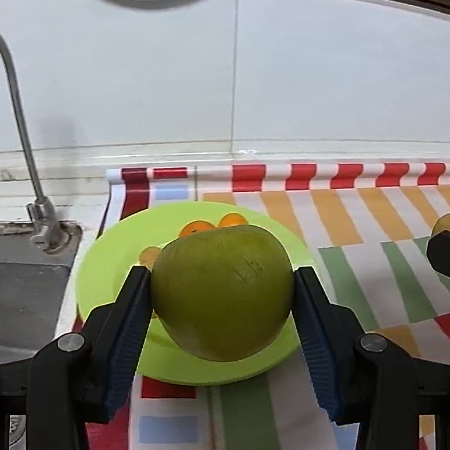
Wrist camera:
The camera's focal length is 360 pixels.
With the gripper at the image centre, which of its sides is more likely to bump the green plate @ (113, 255), left or right? left
With 12 o'clock as straight ahead, which is closer to the direction of the green plate @ (113, 255) for a viewer at the camera looking where it looks: 9 o'clock or 3 o'clock? 9 o'clock
